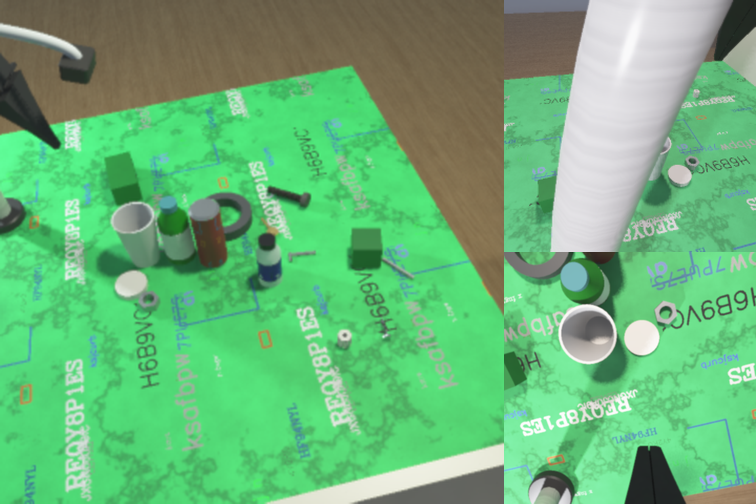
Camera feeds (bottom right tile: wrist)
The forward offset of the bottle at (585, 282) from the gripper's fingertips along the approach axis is 21.2 centimetres.
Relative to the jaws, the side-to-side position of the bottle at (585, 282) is 5.7 centimetres left.
